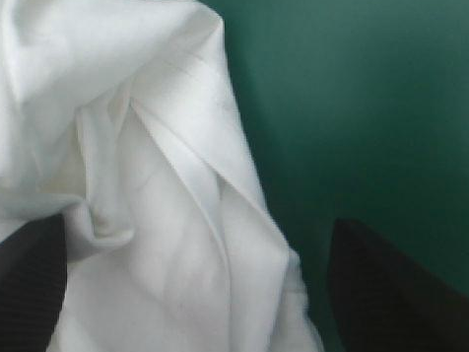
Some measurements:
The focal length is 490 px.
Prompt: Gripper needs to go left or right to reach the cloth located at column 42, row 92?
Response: Left

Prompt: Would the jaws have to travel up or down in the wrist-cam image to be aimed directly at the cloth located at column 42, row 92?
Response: Up

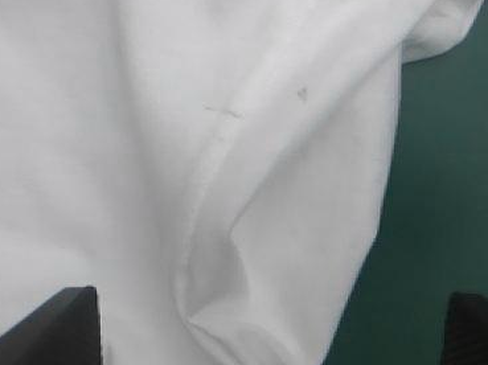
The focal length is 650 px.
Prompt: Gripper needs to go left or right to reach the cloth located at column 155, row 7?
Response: Left

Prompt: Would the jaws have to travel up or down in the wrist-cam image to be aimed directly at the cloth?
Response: Up

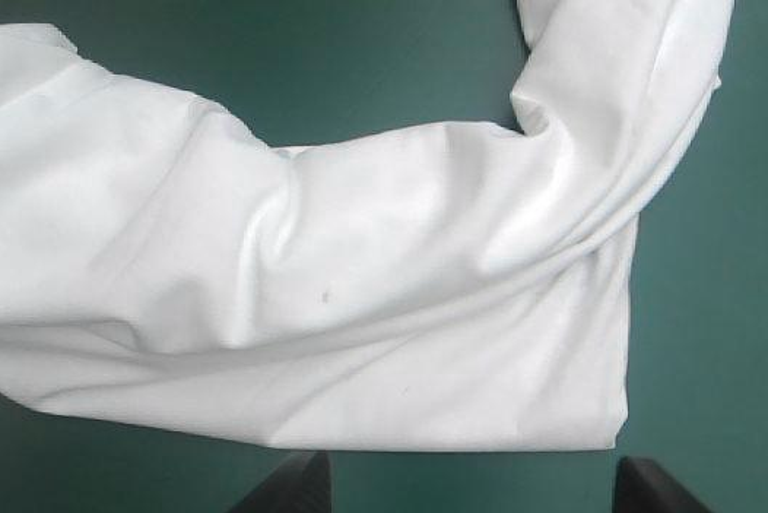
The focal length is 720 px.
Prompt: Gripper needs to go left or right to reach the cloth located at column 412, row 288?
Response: Left

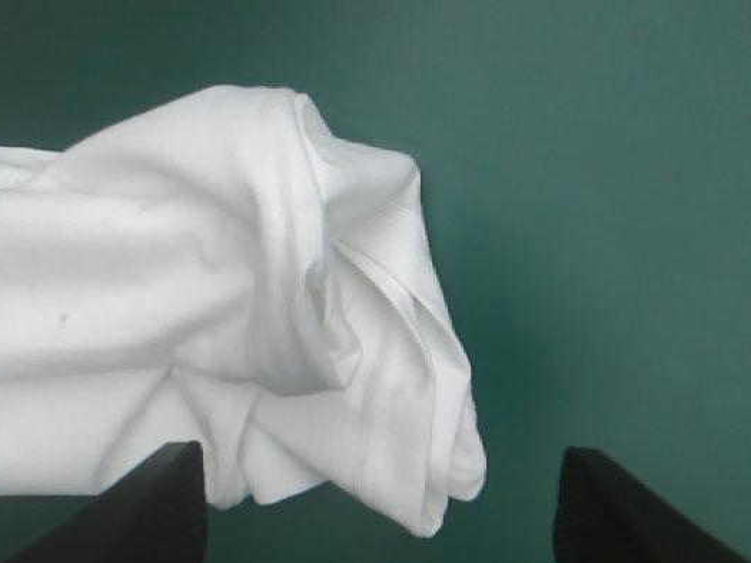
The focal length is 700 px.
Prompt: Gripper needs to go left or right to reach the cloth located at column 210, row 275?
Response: Left

